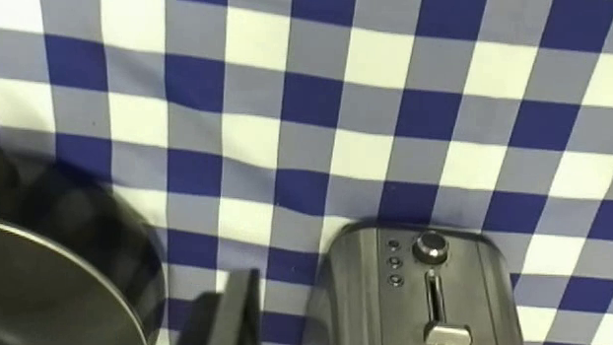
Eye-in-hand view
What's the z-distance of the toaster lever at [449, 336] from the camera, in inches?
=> approximately 18.2 inches
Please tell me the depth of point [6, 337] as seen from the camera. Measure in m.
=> approximately 0.588 meters
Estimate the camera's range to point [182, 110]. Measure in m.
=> approximately 0.553 meters
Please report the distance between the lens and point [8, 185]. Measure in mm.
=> approximately 486 millimeters
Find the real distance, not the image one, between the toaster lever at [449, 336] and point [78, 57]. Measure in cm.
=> approximately 32.9 centimeters
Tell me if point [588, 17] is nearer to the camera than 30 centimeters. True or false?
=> false
